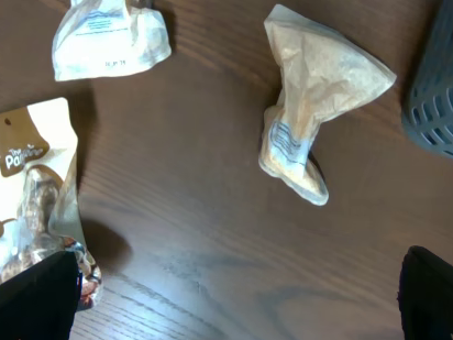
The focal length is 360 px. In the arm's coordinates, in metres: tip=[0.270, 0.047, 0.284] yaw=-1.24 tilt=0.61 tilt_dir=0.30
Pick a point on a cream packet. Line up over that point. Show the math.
Cream packet: pixel (110, 41)
Spot straight below the gripper: (208, 218)
Error right in the picture ≈ -0.102 m
Error up in the picture ≈ 0.177 m
Picture right, in the arm's axes = (cos(yaw), sin(yaw)) = (cos(-1.24), sin(-1.24)) = (0.325, -0.946)
Picture up, in the arm's axes = (-sin(yaw), cos(yaw)) = (0.946, 0.325)
Move = error right · picture right + error up · picture up = -0.102 · (0.325, -0.946) + 0.177 · (0.946, 0.325) = (0.134, 0.154) m
Goal = tip + move = (0.270, 0.047) + (0.134, 0.154) = (0.404, 0.201) m
Distance to move = √(0.134² + 0.154²) = 0.204 m
Lined up to begin with (within 0.02 m)? 0.204 ≥ 0.02, so no
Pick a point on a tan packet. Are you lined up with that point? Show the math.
Tan packet: pixel (12, 150)
Spot straight below the gripper: (208, 218)
Error right in the picture ≈ -0.209 m
Error up in the picture ≈ 0.069 m
Picture right, in the arm's axes = (cos(yaw), sin(yaw)) = (cos(-1.24), sin(-1.24)) = (0.325, -0.946)
Picture up, in the arm's axes = (-sin(yaw), cos(yaw)) = (0.946, 0.325)
Move = error right · picture right + error up · picture up = -0.209 · (0.325, -0.946) + 0.069 · (0.946, 0.325) = (-0.003, 0.220) m
Goal = tip + move = (0.270, 0.047) + (-0.003, 0.220) = (0.267, 0.267) m
Distance to move = √((-0.003)² + 0.220²) = 0.220 m
Lined up (within 0.02 m)? 0.220 ≥ 0.02, so no
